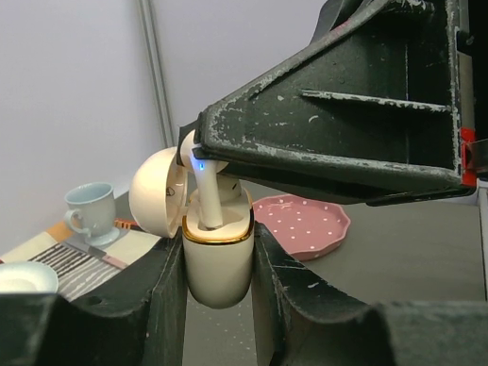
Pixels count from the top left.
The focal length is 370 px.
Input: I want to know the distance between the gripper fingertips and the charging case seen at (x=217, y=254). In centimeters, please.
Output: 4.2 centimeters
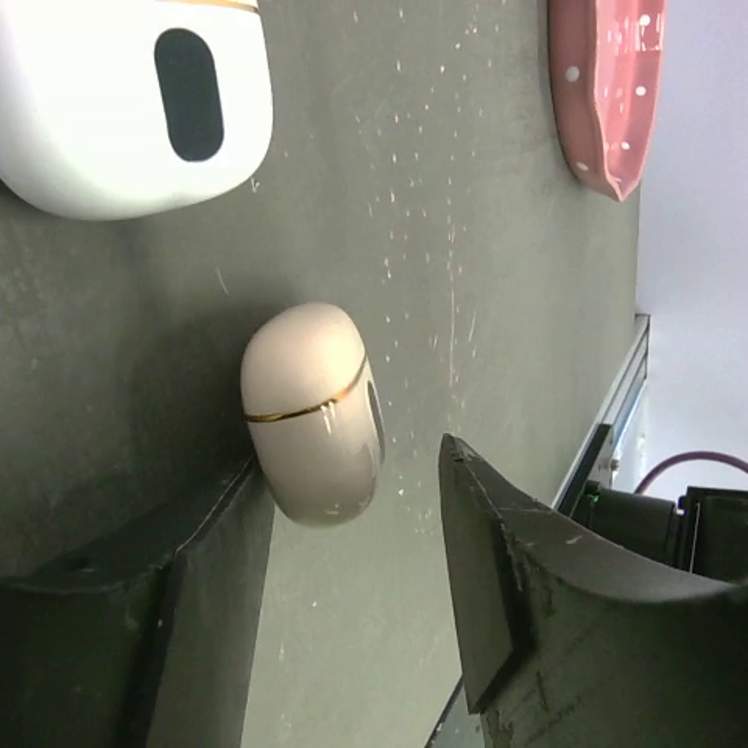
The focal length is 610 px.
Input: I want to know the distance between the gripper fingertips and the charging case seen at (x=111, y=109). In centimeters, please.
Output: 9.3 centimeters
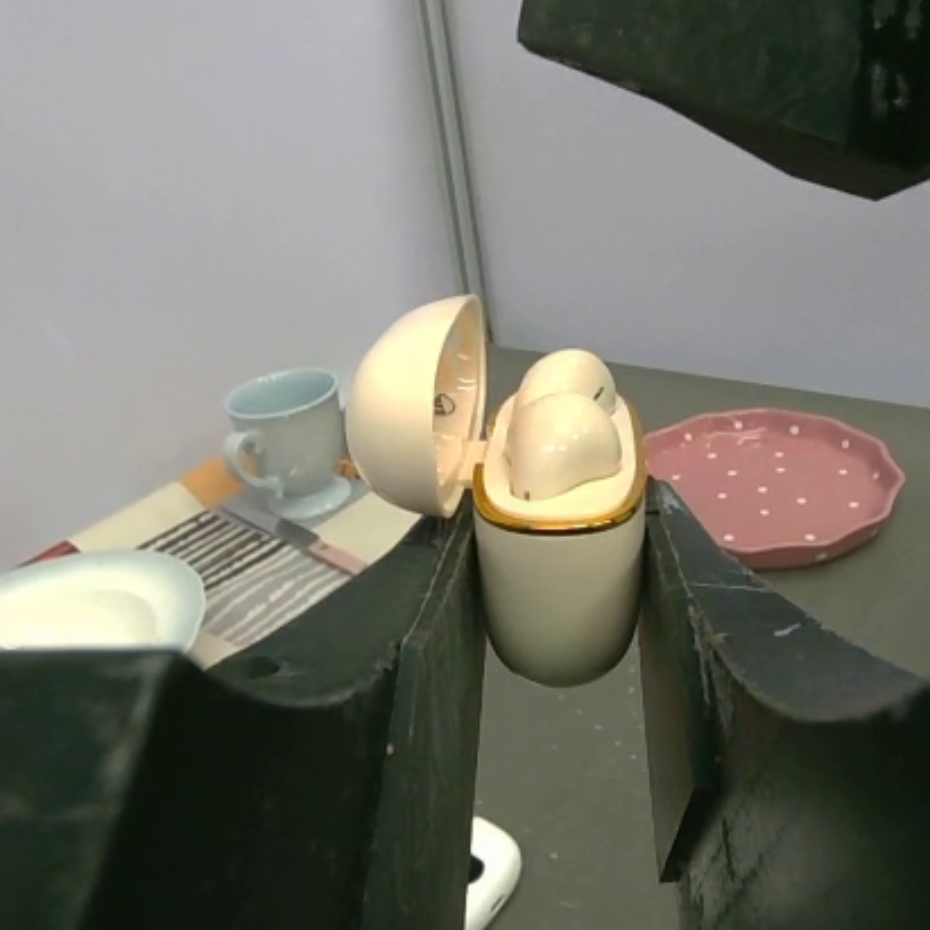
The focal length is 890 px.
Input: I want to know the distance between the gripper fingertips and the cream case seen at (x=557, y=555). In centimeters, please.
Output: 4.2 centimeters
